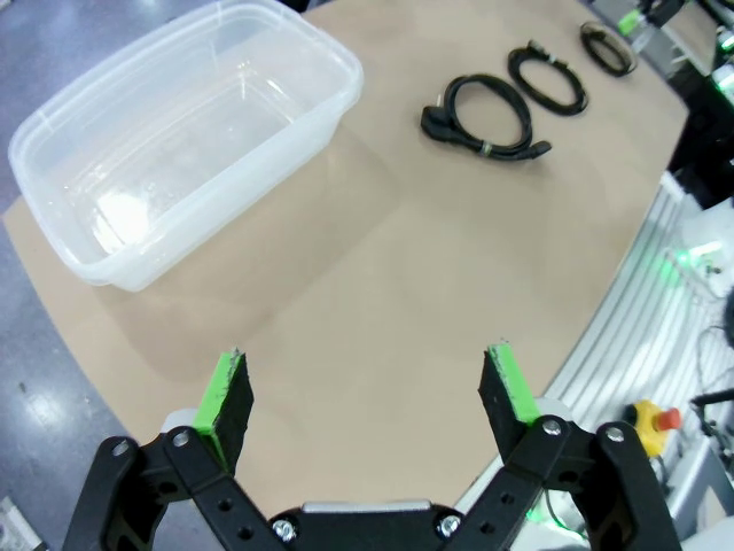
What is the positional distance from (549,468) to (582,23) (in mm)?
1003

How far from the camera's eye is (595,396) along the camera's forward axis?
61.3 centimetres

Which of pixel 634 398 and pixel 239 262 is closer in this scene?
pixel 239 262

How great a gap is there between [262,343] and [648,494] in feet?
1.189

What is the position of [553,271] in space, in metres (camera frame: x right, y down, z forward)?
(0.235, -0.013, 0.488)

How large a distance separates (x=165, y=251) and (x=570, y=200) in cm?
51.1

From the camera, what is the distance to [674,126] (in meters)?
0.683

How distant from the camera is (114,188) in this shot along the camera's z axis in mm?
396

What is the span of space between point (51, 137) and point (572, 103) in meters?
0.747

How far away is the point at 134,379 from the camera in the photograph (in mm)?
353

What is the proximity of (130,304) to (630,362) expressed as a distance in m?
0.784

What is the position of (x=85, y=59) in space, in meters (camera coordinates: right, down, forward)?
(-1.320, -1.045, 1.426)

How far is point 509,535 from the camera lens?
2.59 inches

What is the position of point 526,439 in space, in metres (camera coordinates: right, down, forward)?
(0.040, 0.039, 0.093)

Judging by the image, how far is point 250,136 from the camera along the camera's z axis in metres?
0.449

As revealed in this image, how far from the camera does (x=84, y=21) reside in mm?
1480

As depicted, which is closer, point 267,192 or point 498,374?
point 498,374

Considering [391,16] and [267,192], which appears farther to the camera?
[391,16]

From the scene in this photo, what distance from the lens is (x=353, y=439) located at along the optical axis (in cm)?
38.1

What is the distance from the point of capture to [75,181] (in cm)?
37.8

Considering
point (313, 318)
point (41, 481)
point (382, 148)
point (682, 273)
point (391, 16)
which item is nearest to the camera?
point (313, 318)

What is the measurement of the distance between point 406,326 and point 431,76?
0.366 metres

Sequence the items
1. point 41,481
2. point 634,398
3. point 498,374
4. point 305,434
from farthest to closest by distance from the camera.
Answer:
point 41,481, point 634,398, point 305,434, point 498,374
